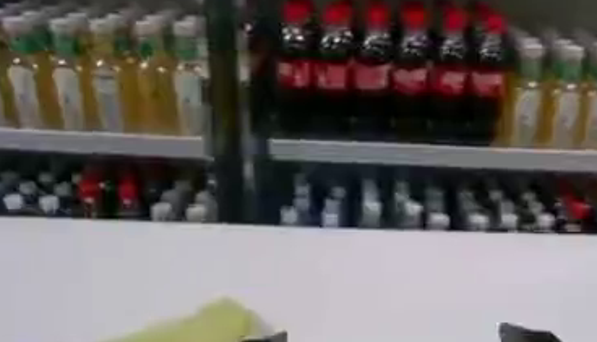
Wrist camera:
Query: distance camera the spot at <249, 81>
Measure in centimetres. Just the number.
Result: 93.2
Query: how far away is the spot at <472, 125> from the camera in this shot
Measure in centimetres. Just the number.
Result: 101.4
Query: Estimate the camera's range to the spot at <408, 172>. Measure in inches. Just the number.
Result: 47.9
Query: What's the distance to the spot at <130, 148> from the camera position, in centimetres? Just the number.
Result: 106.9
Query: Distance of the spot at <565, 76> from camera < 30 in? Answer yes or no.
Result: No.
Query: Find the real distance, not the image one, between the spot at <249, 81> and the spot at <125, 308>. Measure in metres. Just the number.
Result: 0.580
